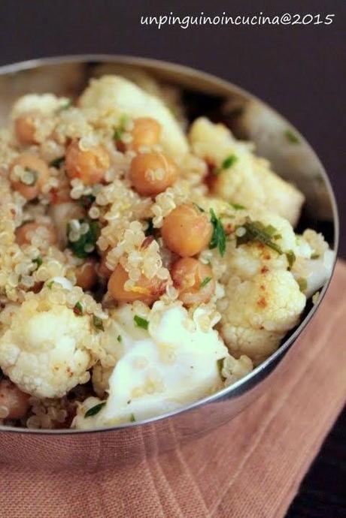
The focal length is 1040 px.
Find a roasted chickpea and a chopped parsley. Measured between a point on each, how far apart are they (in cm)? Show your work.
Roasted chickpea: at (138, 290), depth ≈ 20.5 cm
Chopped parsley: at (217, 234), depth ≈ 22.0 cm
Gap in the image plane ≈ 2.0 cm
Depth gap = 22.0 − 20.5 = 1.5 cm
Straight-line distance = √(gap in the image plane² + depth gap²) = √(2.0² + 1.5²) = 2.5 cm
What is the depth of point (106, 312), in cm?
21.1
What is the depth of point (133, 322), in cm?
20.5
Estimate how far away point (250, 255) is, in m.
0.219
